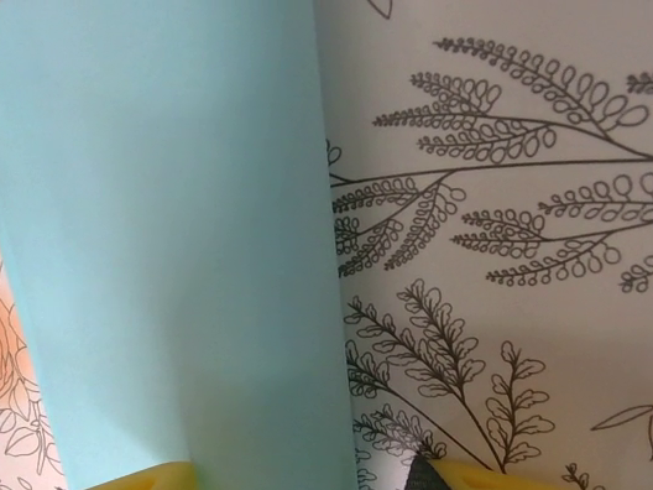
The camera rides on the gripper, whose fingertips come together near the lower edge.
Sideways, where's the turquoise paper located at x=147, y=136 compared to the fingertips?
2.6 cm to the left
Would the turquoise paper located at x=147, y=136 remain out ahead of the end effector after it moves 2 cm forward?
no
